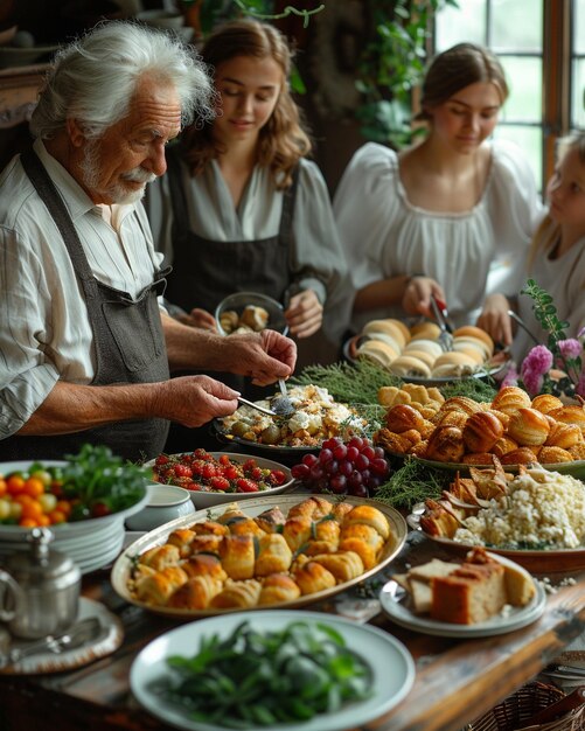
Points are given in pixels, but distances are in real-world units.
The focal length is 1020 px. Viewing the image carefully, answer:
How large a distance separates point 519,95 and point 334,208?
1.39m

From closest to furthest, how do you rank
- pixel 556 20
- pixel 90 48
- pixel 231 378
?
1. pixel 90 48
2. pixel 231 378
3. pixel 556 20

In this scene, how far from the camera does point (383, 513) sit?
2.17m

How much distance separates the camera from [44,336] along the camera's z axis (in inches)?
96.6

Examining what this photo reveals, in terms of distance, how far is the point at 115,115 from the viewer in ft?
8.13

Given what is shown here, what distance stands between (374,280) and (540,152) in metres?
1.40

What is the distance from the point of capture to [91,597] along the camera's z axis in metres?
1.87

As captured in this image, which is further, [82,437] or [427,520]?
[82,437]

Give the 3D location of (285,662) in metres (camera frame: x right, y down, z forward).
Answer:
(-0.01, 0.42, 1.45)

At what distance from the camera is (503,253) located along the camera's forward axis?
4395 mm

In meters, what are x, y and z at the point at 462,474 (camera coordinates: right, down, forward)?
(0.39, 0.25, 2.36)

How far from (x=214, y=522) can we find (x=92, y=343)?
0.72 meters

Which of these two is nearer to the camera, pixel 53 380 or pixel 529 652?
pixel 529 652

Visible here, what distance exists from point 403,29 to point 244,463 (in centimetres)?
347

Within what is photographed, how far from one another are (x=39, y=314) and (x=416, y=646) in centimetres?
121

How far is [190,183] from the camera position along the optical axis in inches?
152

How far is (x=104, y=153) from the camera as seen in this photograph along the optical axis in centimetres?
252

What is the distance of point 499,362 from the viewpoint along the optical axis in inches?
136

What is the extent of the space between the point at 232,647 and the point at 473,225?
3117 millimetres

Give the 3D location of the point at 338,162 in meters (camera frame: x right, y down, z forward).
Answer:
(0.25, -1.12, 5.64)

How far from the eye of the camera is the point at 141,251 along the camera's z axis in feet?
9.45

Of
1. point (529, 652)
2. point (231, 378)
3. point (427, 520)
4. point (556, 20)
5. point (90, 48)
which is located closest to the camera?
point (529, 652)

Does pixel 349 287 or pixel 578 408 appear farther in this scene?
pixel 349 287
